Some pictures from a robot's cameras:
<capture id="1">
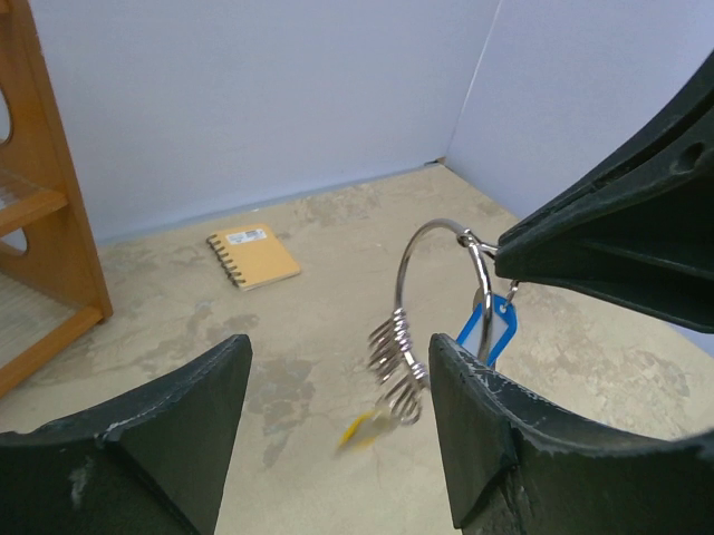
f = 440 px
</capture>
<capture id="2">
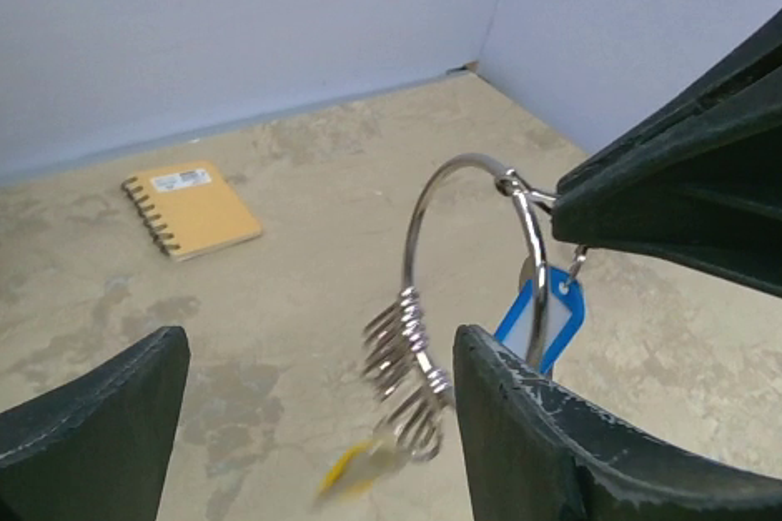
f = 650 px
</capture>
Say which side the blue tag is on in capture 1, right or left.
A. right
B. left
A
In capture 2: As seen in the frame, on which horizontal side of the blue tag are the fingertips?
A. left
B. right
A
